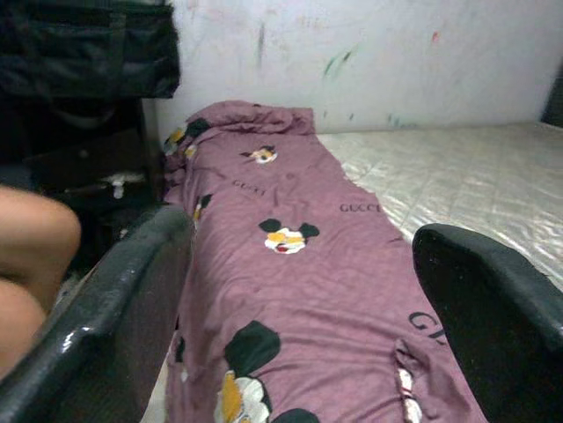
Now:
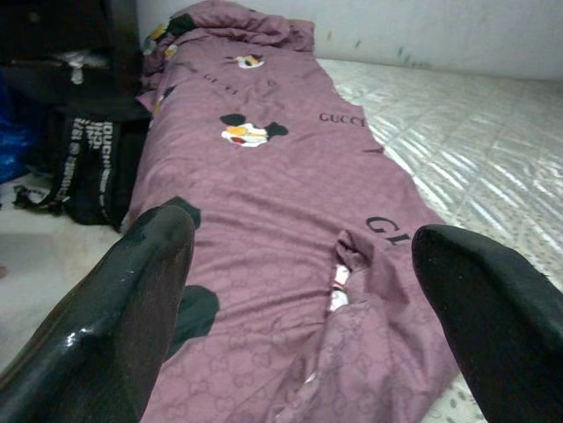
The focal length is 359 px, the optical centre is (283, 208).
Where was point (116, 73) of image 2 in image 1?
[152, 184]
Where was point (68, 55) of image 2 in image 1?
[112, 177]
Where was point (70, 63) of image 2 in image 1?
[113, 183]
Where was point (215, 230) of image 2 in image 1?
[294, 350]
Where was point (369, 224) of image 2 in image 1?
[412, 321]
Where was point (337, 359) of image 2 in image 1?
out of view
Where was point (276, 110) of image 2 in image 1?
[303, 208]
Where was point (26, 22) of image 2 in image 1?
[78, 158]
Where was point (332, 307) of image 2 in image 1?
[409, 417]
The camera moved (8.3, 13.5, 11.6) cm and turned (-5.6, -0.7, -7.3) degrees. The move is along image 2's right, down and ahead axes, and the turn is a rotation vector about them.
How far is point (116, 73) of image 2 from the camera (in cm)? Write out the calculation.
In image 1: (152, 184)
Lens distortion: small
With the camera's turn undone = (152, 184) rotated by (5.6, 0.7, 7.3) degrees = (162, 132)
Parallax in y = 132 - 73 = 59 px
Pixels from centre = 132 - 208 = -76 px
Depth = (focal length · move down - pixels from centre · move ahead) / parallax = (359 · 13.5 - (-76) · 11.6) / 59 = (4846.5 - (-881.6)) / 59 = 5728.1 / 59 = 97.1 cm
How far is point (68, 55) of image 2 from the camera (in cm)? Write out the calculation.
In image 1: (112, 177)
Lens distortion: small
With the camera's turn undone = (112, 177) rotated by (5.6, 0.7, 7.3) degrees = (122, 120)
Parallax in y = 120 - 55 = 65 px
Pixels from centre = 120 - 208 = -88 px
Depth = (focal length · move down - pixels from centre · move ahead) / parallax = (359 · 13.5 - (-88) · 11.6) / 65 = (4846.5 - (-1020.8)) / 65 = 5867.3 / 65 = 90.3 cm
